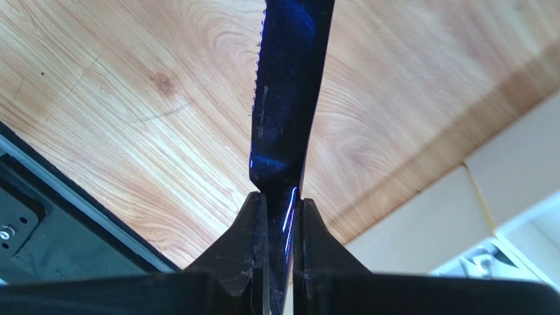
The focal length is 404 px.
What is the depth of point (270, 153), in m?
0.131
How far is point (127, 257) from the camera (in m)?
0.329
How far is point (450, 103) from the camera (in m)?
0.226
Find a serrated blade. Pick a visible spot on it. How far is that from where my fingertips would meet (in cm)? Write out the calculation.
Where the fingertips would meet: at (283, 203), depth ≈ 14.9 cm
Serrated blade: at (289, 74), depth ≈ 11.7 cm
Forward = object depth - fingertip depth = 11.7 - 14.9 = -3.2 cm
Right of the fingertips ≈ 0.2 cm
Down from the fingertips ≈ -4.1 cm
Straight-line distance = √(forward² + right² + down²) = √((-3.2)² + 0.2² + (-4.1)²) = 5.2 cm
